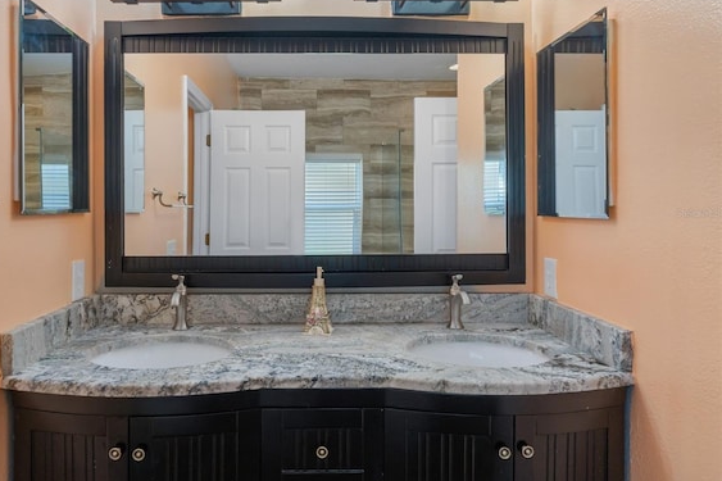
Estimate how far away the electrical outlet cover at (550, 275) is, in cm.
166.4
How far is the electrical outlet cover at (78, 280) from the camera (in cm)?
163.2
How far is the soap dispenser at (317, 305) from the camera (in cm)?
163.2
